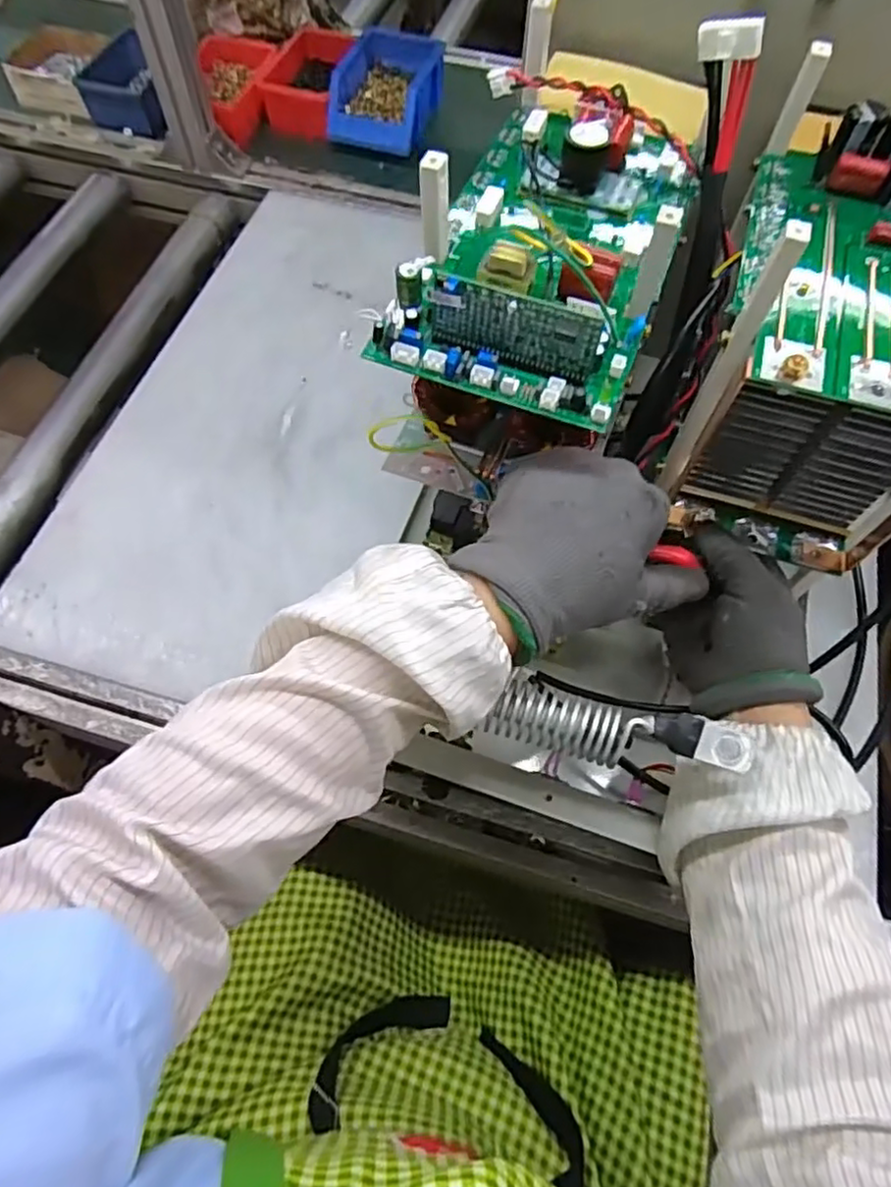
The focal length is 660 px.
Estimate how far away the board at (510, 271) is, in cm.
33.9
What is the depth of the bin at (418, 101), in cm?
80.2
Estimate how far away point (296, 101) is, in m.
0.797
